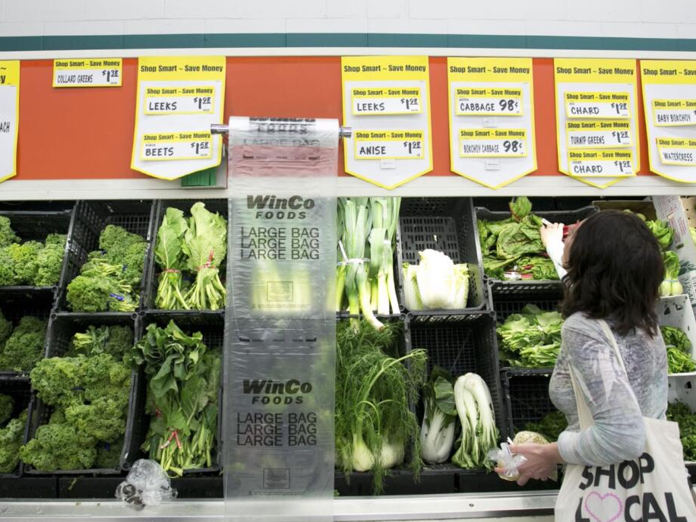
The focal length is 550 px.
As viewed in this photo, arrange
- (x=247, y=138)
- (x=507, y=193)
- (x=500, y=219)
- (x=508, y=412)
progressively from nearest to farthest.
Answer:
(x=247, y=138) < (x=507, y=193) < (x=508, y=412) < (x=500, y=219)

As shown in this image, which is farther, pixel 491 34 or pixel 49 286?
pixel 49 286

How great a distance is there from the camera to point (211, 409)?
10.1 ft

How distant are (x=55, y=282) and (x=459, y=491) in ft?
8.26

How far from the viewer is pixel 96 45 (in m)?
2.45

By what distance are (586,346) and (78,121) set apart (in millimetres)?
2201

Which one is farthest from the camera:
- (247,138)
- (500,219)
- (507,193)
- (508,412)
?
(500,219)

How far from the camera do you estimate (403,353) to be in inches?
123

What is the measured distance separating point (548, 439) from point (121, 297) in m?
2.53

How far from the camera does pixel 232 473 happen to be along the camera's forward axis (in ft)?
6.18

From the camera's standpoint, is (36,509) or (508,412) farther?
(508,412)

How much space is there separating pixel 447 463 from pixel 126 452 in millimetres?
1672

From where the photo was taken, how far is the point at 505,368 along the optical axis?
3004mm

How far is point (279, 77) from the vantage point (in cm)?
242

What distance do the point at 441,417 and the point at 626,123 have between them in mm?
1730

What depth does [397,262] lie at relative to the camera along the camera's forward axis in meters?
3.45

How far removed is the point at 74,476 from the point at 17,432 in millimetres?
560

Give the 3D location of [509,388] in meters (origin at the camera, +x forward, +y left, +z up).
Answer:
(3.25, -0.94, -0.75)

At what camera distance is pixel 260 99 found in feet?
7.89

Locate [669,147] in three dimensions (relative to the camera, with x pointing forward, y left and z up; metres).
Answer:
(2.49, -1.43, 0.50)

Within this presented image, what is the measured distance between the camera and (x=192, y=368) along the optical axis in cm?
301

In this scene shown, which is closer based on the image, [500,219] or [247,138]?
[247,138]

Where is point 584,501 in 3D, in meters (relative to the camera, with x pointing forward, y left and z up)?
(1.73, -0.74, -0.75)
